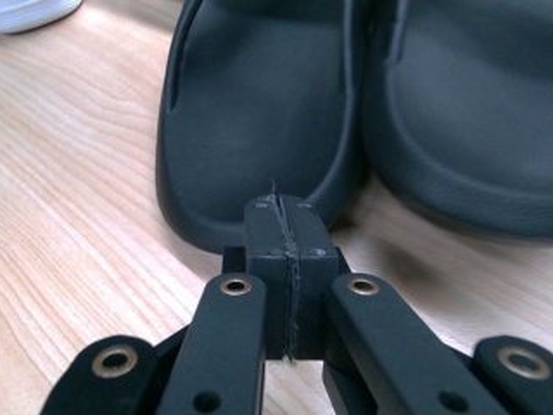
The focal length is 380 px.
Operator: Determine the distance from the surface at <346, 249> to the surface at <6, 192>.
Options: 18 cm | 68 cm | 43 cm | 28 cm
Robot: 18 cm
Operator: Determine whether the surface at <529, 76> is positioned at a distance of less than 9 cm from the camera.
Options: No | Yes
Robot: No
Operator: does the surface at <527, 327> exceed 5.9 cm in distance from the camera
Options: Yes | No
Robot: Yes
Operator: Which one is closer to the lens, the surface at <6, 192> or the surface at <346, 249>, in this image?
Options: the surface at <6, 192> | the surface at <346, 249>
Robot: the surface at <346, 249>
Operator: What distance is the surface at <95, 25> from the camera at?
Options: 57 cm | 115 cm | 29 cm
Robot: 29 cm
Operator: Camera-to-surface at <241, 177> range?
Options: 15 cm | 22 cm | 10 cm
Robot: 15 cm
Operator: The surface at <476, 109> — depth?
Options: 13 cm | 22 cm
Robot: 13 cm
